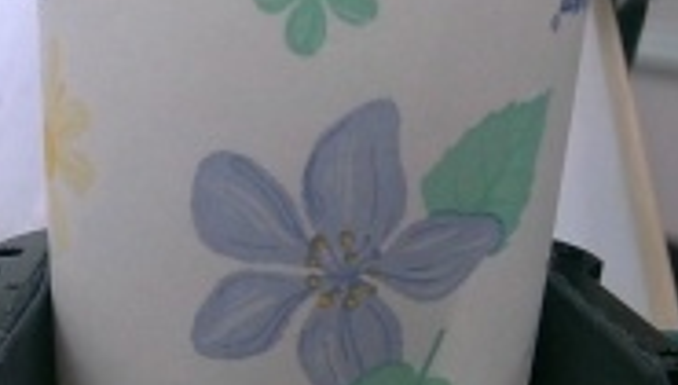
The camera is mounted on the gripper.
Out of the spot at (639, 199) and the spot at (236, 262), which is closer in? The spot at (639, 199) and the spot at (236, 262) differ in depth, and the closer of them is the spot at (236, 262).
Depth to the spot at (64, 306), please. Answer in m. The range from the camera to the spot at (64, 306) is 0.080 metres.
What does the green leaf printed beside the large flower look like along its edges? Its edges are jagged, with small teeth, and it narrows to a pointed tip.
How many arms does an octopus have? An octopus has eight arms.
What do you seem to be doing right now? I seem to be grasping or about to grasp a pale, cup-like object between my gripper's fingers.
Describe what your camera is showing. A pale, cup-like object decorated with colourful flowers fills most of the view, with dark gripper fingers on either side of it.
